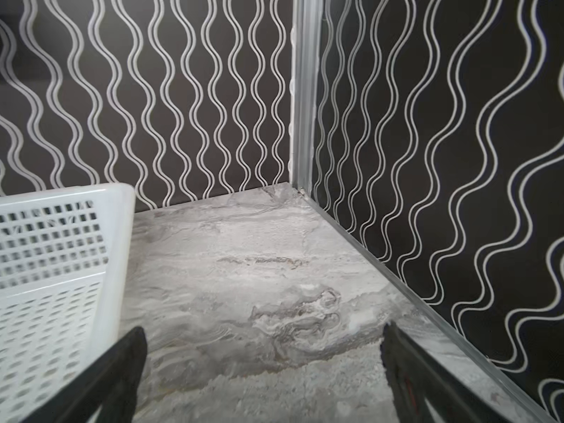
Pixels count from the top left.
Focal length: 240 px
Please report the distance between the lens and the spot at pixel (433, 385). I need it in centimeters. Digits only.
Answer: 7.5
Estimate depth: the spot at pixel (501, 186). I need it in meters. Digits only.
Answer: 0.228
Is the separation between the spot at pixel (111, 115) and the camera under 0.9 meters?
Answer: yes
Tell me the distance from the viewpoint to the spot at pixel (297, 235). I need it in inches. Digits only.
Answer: 14.7
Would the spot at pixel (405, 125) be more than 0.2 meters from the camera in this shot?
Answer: yes
